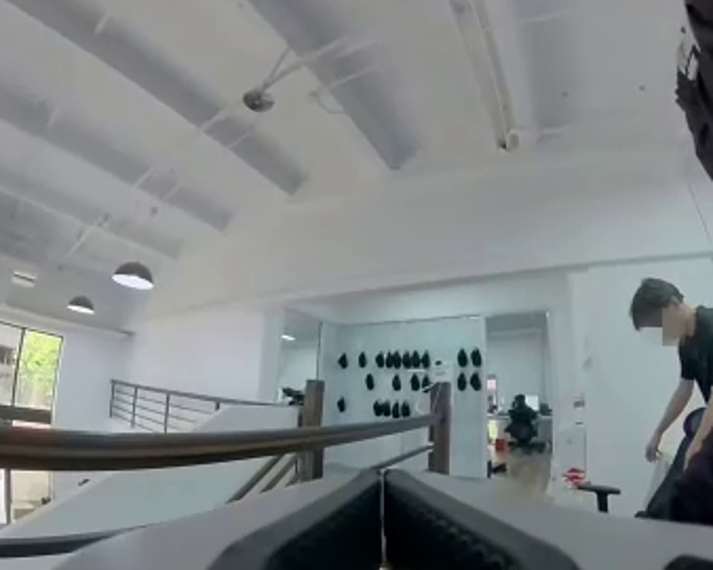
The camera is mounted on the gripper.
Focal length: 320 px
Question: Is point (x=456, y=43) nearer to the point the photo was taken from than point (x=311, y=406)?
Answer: Yes

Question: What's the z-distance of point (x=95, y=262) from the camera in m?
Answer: 5.04 m

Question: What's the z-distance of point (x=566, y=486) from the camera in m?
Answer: 2.04 m

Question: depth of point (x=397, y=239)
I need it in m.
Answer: 3.17 m

